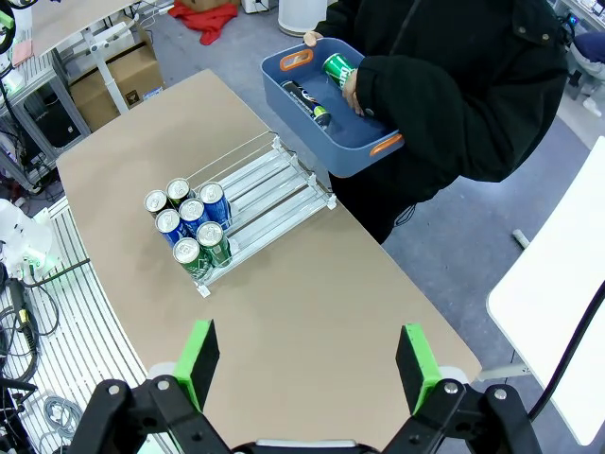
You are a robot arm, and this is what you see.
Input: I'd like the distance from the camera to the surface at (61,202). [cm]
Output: 95.1 centimetres
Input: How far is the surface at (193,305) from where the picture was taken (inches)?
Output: 28.0 inches
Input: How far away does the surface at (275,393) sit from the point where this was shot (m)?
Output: 0.639 metres
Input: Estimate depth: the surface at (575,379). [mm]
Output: 653 millimetres
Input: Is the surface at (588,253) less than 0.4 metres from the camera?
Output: no
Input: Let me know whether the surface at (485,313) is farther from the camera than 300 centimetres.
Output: no
